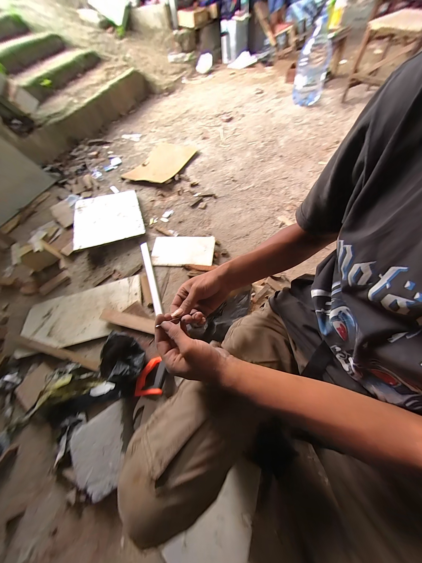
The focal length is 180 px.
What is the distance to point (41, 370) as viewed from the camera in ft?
2.404

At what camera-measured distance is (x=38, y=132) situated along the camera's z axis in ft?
4.768

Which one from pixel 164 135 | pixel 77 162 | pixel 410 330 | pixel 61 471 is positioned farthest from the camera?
pixel 164 135

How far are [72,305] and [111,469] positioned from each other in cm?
66.6

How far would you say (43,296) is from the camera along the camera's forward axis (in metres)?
0.936

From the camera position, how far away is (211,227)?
1089mm

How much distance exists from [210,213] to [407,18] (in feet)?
6.247

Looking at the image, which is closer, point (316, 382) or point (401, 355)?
point (401, 355)

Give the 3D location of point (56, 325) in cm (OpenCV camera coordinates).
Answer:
(-70.2, 20.0, 83.0)

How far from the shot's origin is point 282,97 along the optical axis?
5.978 ft

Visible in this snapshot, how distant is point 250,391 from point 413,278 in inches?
8.59

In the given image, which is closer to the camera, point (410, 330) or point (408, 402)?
point (410, 330)

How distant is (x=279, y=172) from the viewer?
1289 mm

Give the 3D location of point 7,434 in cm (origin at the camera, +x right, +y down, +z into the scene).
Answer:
(-71.8, 54.0, 64.5)

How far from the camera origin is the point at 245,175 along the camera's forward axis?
4.285 ft

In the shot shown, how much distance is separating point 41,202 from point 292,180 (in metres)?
1.767

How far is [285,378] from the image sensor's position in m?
0.266

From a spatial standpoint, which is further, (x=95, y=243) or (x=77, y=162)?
(x=77, y=162)

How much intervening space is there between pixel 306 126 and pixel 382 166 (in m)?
1.935

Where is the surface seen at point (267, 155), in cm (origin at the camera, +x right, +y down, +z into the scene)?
(42.9, -96.3, 140.1)

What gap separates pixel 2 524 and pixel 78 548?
0.246 meters

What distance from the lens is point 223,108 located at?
1.873 meters

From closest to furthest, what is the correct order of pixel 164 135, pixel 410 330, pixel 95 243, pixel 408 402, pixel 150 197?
pixel 410 330, pixel 408 402, pixel 95 243, pixel 150 197, pixel 164 135
